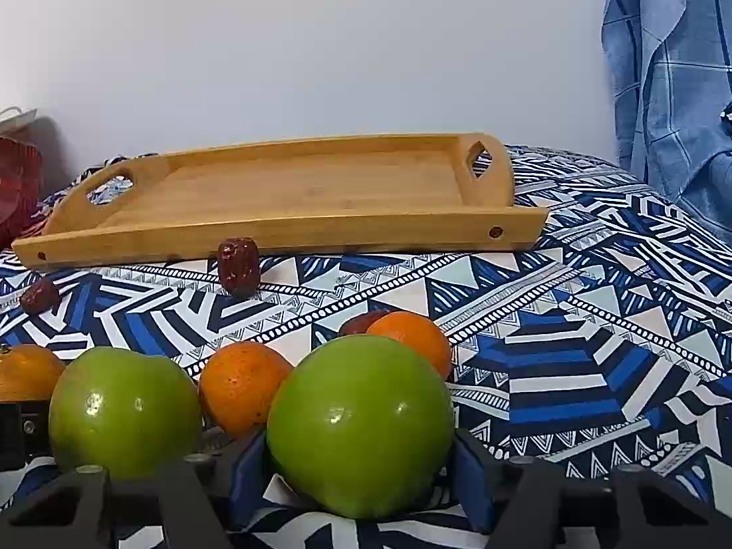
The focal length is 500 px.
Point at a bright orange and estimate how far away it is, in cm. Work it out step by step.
Position in the image: (243, 374)
Edges: (219, 426), (260, 344)
Size in pixels = sqrt((260 - 219)^2 + (426 - 344)^2) = 92 px
Real size: about 3.4 cm
Depth = focal length * real size / size in pixels = 500 * 3.4 / 92 = 18.5 cm
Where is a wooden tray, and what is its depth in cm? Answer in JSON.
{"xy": [339, 195], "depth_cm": 37.8}
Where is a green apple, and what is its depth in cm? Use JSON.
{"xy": [125, 411], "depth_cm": 14.1}
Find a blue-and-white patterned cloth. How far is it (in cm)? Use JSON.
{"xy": [627, 339], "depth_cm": 22.3}
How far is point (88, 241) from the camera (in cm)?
30.6
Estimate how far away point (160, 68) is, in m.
0.664
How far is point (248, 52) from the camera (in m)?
0.650
